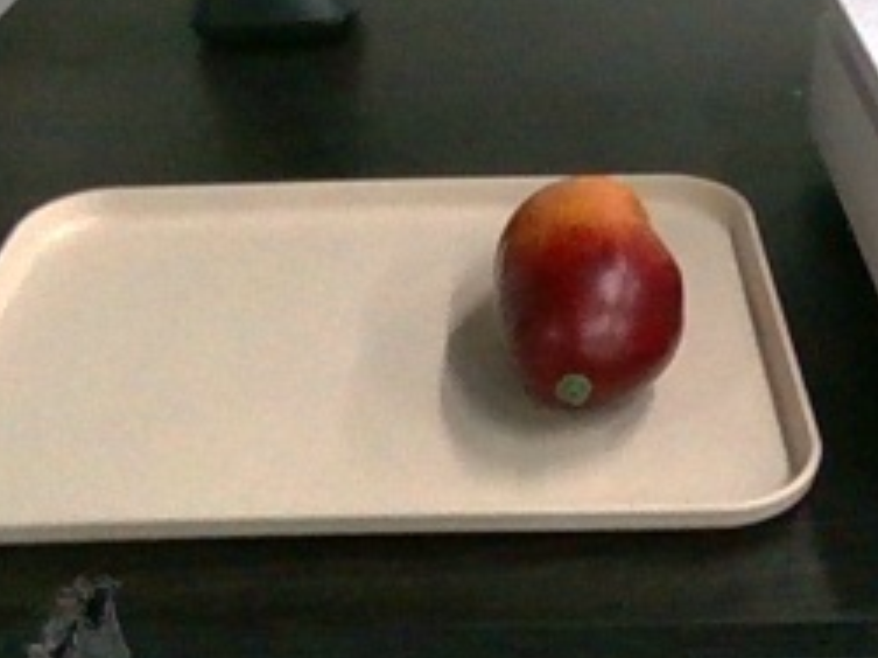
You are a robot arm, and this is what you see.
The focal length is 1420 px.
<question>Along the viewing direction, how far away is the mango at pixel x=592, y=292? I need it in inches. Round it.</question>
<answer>about 18in</answer>
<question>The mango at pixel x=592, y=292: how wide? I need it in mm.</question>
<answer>about 62mm</answer>
